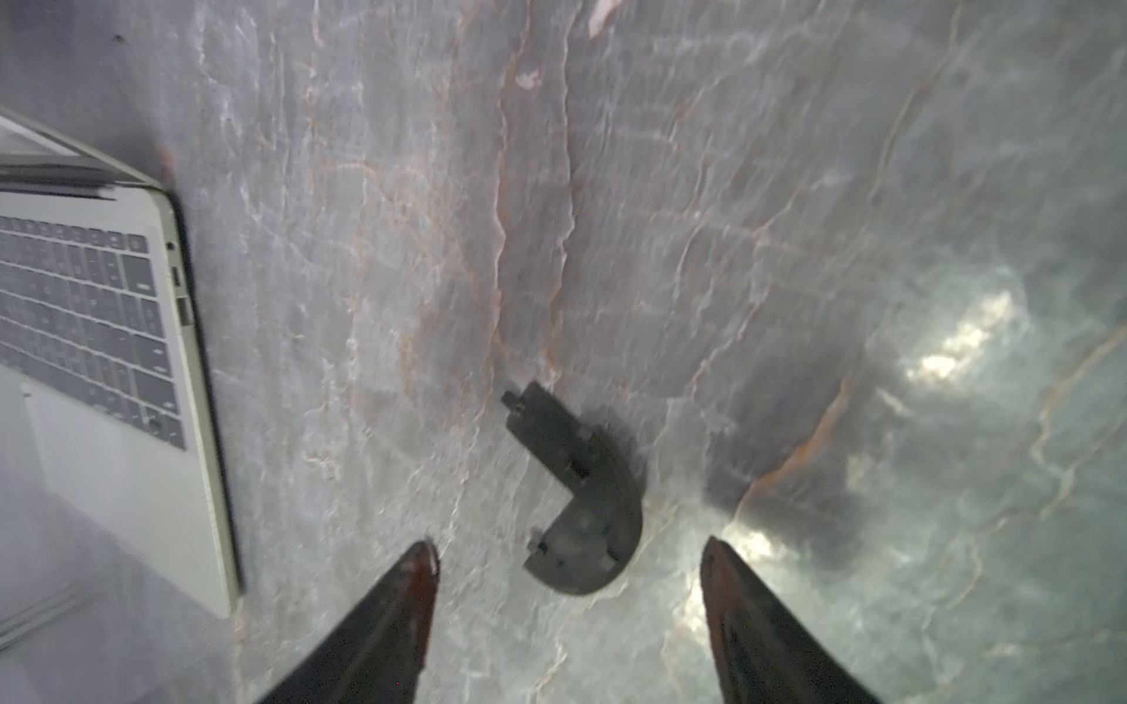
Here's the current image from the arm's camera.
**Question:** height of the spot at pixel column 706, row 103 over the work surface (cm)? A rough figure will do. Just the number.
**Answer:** 0

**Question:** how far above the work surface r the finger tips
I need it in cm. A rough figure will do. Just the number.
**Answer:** 3

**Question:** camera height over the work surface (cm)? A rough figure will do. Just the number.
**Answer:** 10

